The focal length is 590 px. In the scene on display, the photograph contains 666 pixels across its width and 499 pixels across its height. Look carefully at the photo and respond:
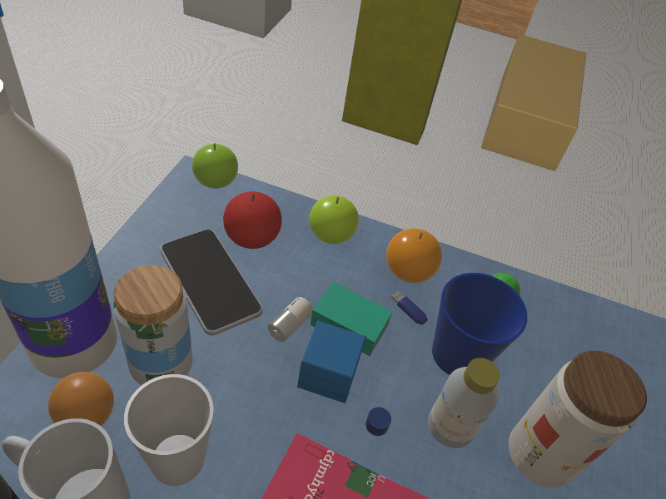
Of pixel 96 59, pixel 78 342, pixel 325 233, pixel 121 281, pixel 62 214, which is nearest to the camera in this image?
pixel 62 214

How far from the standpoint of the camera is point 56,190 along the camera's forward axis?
1.454 feet

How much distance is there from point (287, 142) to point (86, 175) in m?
0.698

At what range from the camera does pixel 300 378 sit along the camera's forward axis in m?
0.605

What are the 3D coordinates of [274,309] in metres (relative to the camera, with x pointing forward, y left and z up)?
(0.684, 0.068, -0.070)

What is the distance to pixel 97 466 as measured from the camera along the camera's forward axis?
0.533 meters

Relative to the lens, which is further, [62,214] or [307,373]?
[307,373]

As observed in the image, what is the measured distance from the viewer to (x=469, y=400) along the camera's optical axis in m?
0.539

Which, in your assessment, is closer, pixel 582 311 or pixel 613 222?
pixel 582 311

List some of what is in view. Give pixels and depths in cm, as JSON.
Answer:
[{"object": "block", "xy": [352, 314], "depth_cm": 65.7}, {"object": "phone", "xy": [211, 282], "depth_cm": 68.9}, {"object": "cup", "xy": [479, 317], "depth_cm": 66.8}, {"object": "battery", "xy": [290, 319], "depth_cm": 64.7}]

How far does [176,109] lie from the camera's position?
2.213 metres

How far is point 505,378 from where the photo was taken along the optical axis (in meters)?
0.660

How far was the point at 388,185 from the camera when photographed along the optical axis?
207.2cm

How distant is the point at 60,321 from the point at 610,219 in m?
2.003

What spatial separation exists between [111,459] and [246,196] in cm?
34.8

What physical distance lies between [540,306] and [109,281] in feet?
1.709

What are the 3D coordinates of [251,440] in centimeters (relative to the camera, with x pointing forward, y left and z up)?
(57.7, 7.9, -18.7)

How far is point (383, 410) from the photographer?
59.8cm
